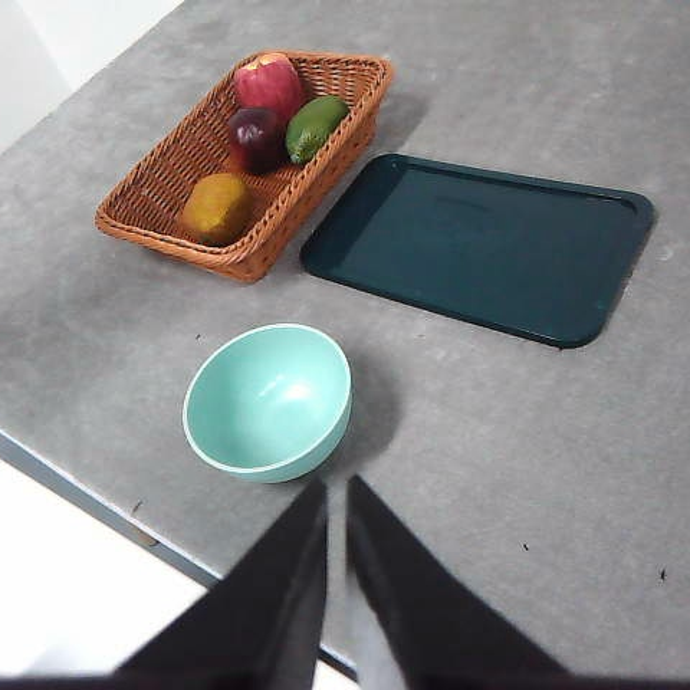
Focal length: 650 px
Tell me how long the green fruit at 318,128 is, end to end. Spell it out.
Eight centimetres.

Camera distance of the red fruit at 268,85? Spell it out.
Sixty-six centimetres.

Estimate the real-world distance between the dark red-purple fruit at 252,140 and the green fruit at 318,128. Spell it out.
Seven centimetres.

